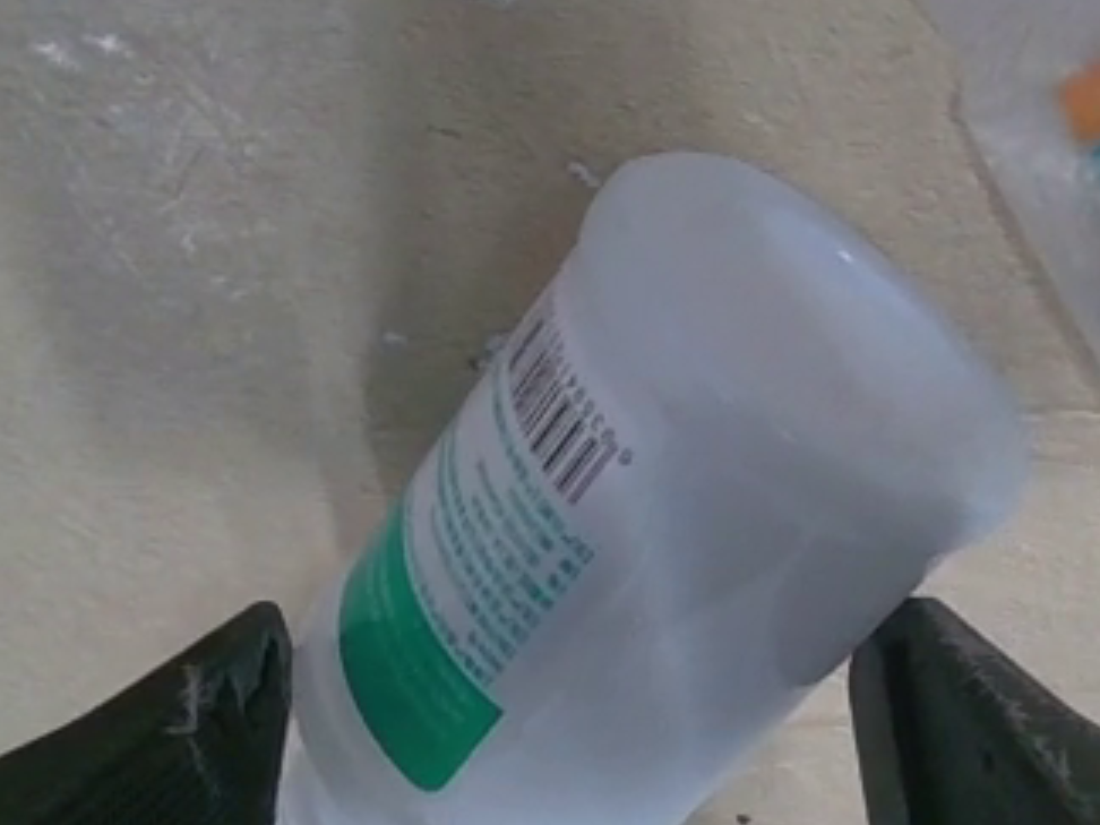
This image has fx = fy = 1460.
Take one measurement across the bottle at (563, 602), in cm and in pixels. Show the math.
True size ≈ 4.1 cm
Opposite edges: (424, 461), (732, 773)
Size in pixels = √((732 − 424)² + (773 − 461)²) = 438 px
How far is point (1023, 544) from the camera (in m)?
0.176
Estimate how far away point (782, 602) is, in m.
0.129
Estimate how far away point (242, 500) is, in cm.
16.9
